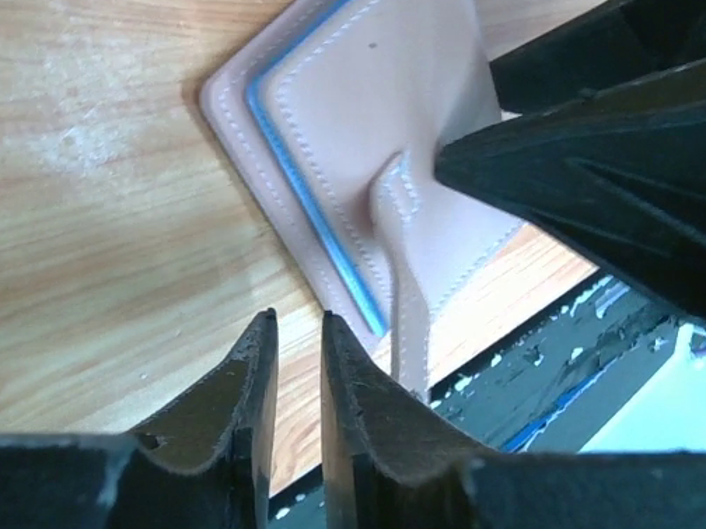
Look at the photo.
line length the surface at (300, 470) to the surface at (617, 112):
14.2 cm
est. distance the surface at (523, 335) to the surface at (504, 307):
3.2 cm
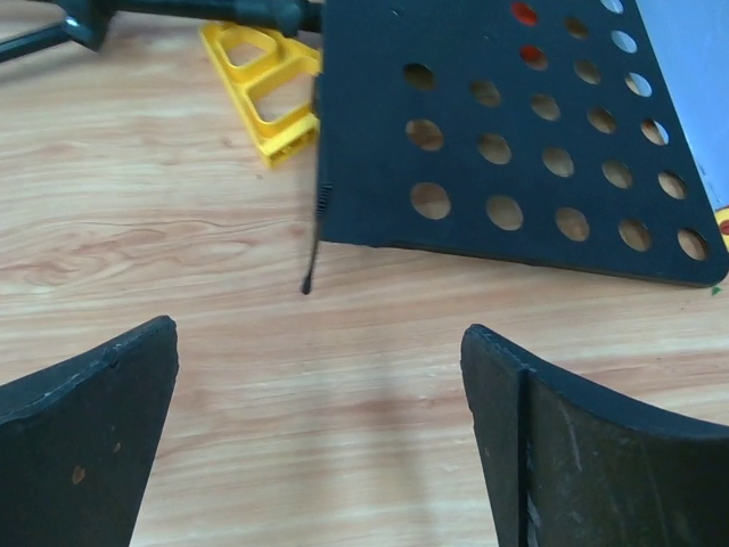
line length the surface at (604, 295) to the surface at (117, 292):
28.6 cm
est. distance the surface at (207, 294) to the surface at (50, 324):
8.8 cm
